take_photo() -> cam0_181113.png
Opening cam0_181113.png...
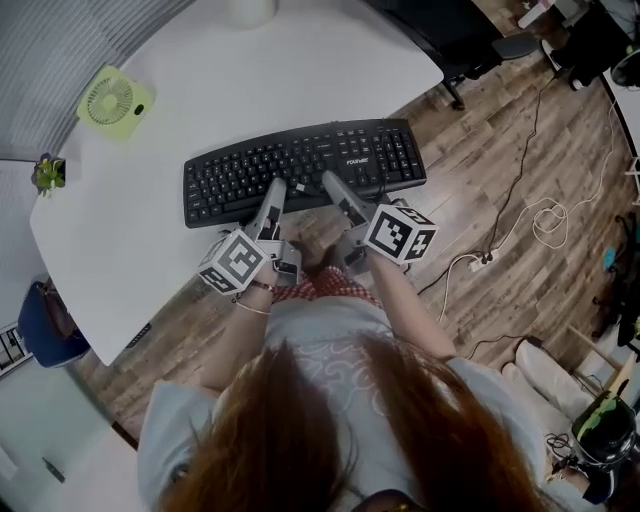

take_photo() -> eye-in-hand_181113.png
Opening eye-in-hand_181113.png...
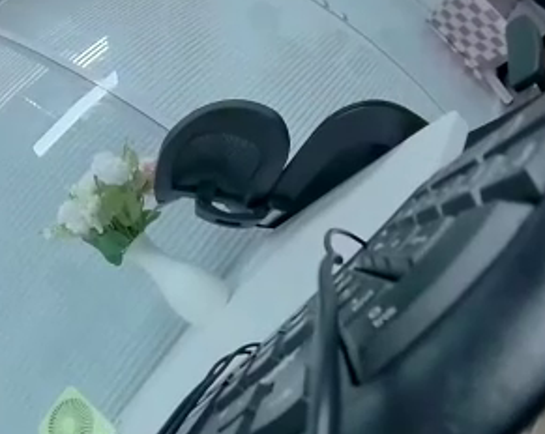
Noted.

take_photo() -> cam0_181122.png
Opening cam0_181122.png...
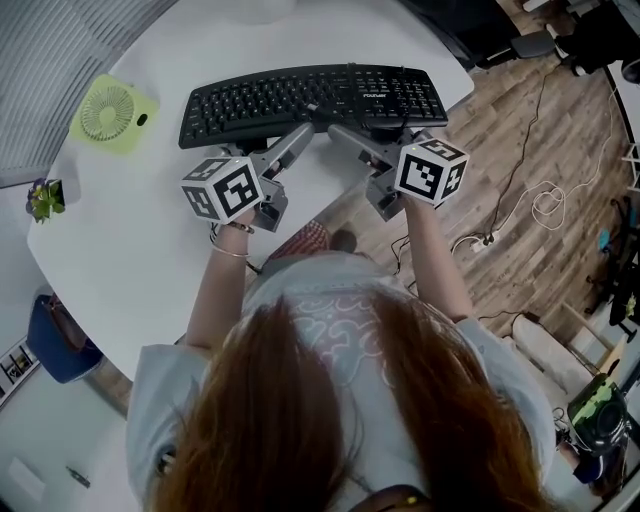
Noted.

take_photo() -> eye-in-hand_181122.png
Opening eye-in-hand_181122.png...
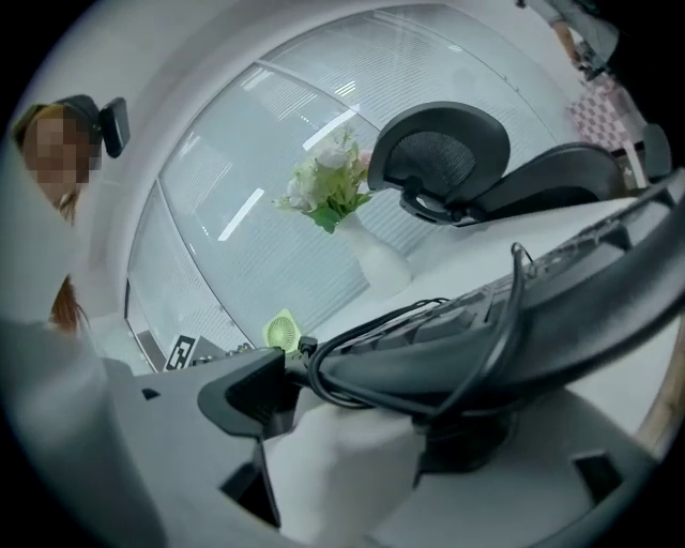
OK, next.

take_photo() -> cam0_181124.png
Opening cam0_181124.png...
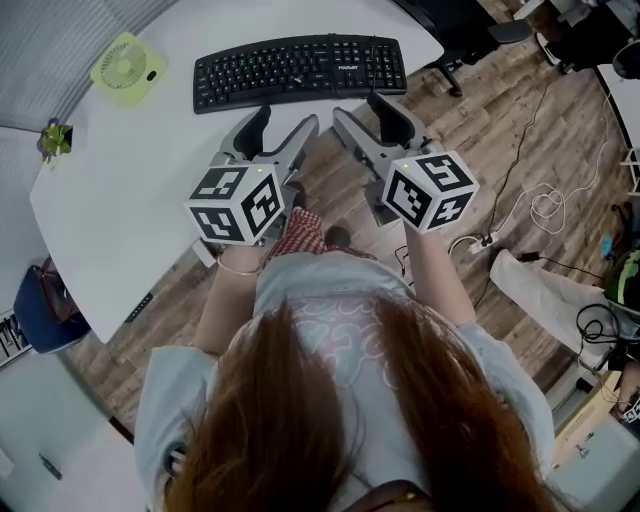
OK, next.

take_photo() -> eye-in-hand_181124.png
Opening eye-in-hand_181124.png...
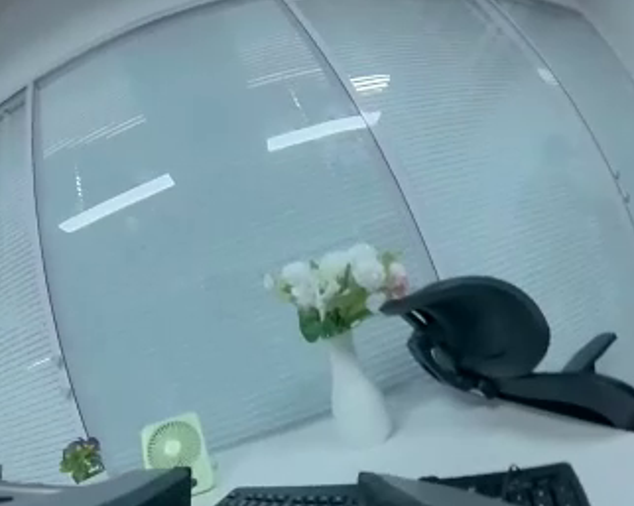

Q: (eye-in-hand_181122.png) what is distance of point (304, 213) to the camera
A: 29.1 centimeters.
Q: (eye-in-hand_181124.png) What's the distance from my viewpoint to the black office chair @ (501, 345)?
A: 34.8 centimeters.
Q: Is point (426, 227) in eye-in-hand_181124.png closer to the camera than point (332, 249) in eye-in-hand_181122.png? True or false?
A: False.
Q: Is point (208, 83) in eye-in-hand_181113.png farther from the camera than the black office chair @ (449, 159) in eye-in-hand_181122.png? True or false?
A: True.
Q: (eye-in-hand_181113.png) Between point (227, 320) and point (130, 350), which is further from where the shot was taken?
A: Point (130, 350).
